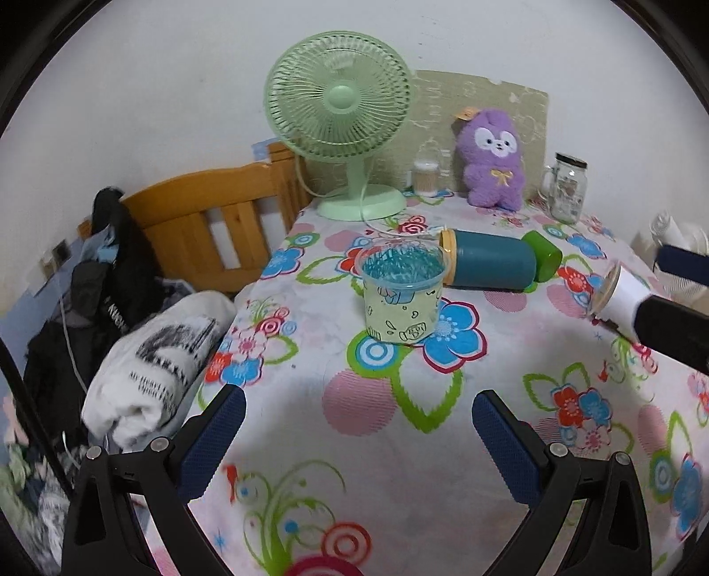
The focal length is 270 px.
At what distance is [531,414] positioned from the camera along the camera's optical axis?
6.68 inches

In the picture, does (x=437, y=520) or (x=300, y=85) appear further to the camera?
(x=300, y=85)

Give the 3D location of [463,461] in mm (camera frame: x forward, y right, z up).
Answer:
(155, 72, -103)

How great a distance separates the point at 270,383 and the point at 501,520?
20.9 cm

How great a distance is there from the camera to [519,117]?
1.359 feet

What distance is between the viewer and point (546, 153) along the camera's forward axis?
45.3 centimetres

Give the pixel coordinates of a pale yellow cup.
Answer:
(402, 298)

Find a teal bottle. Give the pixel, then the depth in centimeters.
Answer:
(492, 262), 25.7 centimeters

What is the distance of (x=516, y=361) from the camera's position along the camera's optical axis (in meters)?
0.21

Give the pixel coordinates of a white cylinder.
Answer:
[621,295]

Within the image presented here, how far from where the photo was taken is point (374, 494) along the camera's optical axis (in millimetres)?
146

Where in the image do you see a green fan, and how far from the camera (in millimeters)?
(341,124), 317 millimeters

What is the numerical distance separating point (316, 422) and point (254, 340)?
0.373 feet

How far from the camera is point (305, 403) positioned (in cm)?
20.3

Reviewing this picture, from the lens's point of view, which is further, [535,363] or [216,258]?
[216,258]

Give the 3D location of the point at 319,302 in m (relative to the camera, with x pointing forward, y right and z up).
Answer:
(0.295, -0.041, 0.007)

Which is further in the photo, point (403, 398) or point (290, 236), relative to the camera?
point (290, 236)

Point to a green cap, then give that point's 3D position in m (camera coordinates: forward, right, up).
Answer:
[543, 255], at (0.265, 0.221, 0.064)

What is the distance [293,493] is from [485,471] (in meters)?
0.13

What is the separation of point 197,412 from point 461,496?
0.22 m

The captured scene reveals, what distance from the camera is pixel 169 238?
650mm

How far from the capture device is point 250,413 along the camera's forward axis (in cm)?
19.7
